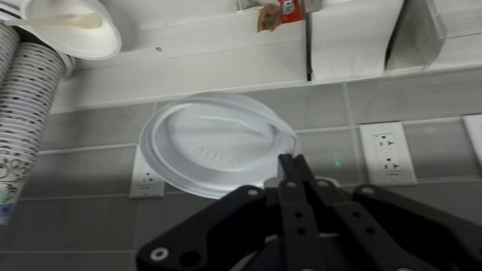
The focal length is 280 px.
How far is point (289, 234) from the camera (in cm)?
8.7
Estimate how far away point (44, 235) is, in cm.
55.9
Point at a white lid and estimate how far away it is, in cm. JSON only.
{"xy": [218, 139], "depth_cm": 19.0}
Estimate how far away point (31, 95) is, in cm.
53.3
